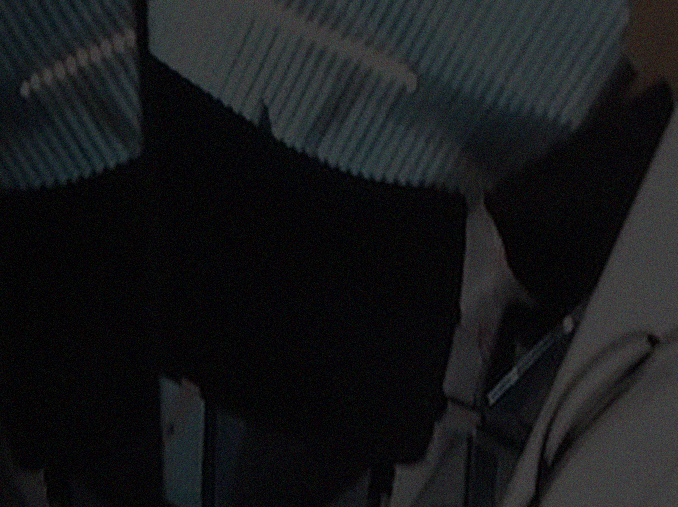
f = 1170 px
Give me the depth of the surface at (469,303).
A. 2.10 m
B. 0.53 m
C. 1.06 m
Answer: A.
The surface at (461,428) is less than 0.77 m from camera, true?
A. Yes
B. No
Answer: B.
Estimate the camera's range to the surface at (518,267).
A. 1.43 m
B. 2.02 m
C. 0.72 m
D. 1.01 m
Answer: B.
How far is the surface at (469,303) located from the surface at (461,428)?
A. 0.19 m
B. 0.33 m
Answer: B.
